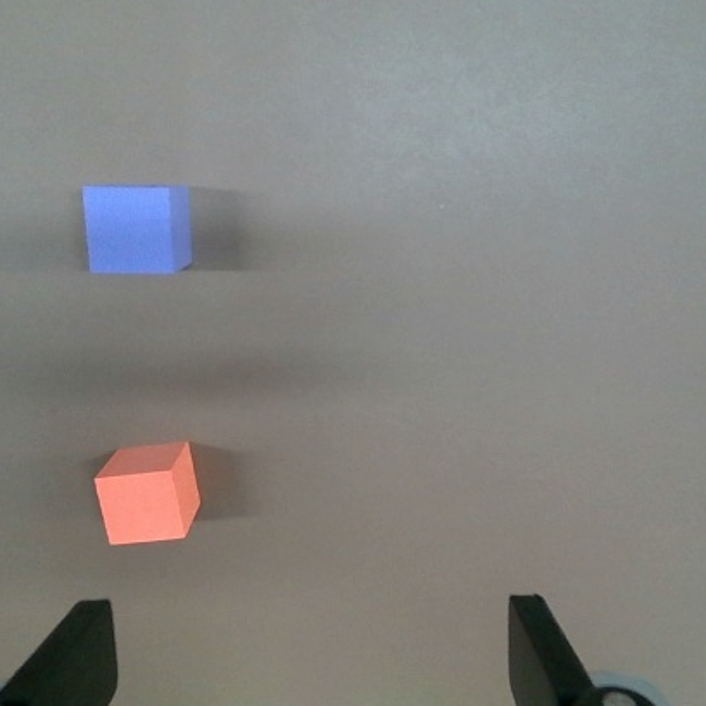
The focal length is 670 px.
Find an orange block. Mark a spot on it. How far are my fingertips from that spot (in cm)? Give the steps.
Where the fingertips would meet: at (312, 608), depth ≈ 16.4 cm
Orange block: at (149, 491), depth ≈ 52.2 cm
Forward = object depth - fingertip depth = 52.2 - 16.4 = 35.8 cm
Right of the fingertips ≈ -15.1 cm
Down from the fingertips ≈ 3.9 cm
Straight-line distance = √(forward² + right² + down²) = √(35.8² + (-15.1)² + 3.9²) = 39.0 cm
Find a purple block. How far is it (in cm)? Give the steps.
Pixel: (137, 230)
Edge pixels: (85, 229), (192, 229)
Size in pixels = 192 - 85 = 107 px
Actual size ≈ 7.8 cm
Distance from the camera = focal length · actual size / size in pixels = 670 · 7.8 / 107 = 48.8 cm
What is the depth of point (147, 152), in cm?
50.8
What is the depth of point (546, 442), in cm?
58.2
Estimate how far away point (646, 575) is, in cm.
62.3
